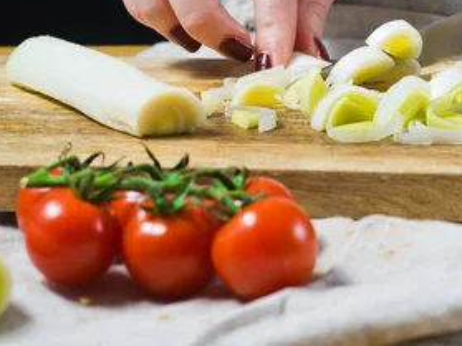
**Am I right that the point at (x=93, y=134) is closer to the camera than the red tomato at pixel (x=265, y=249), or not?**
No

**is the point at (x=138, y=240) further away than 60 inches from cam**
No

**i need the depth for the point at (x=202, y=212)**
28.4 inches

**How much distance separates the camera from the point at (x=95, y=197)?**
28.6 inches

